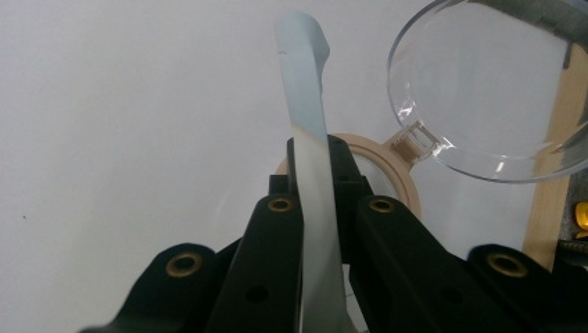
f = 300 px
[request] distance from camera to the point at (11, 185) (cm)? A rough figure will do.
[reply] Measured from the camera, the point at (11, 185) is 23 cm away.
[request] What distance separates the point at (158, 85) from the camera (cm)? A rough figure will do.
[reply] Relative to the camera, the point at (158, 85) sits at a depth of 26 cm.
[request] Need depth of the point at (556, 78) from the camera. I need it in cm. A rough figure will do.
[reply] From the lens, the point at (556, 78) is about 30 cm away.
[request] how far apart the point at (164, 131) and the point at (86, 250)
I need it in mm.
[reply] The 3D distance between the point at (164, 131) and the point at (86, 250) comes to 107 mm.
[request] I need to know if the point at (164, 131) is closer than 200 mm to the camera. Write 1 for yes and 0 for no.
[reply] 0
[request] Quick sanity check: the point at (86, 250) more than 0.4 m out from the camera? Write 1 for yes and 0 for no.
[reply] 0
